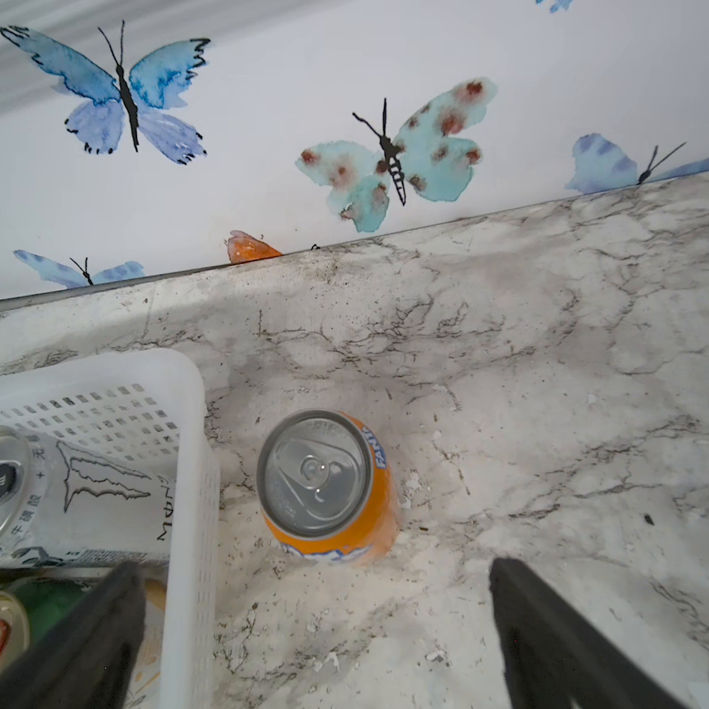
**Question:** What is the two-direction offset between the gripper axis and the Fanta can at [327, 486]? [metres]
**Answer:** You'd move 0.008 m right and 0.037 m down.

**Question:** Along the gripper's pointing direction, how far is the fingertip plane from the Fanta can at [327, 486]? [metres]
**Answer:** About 0.071 m, forward only.

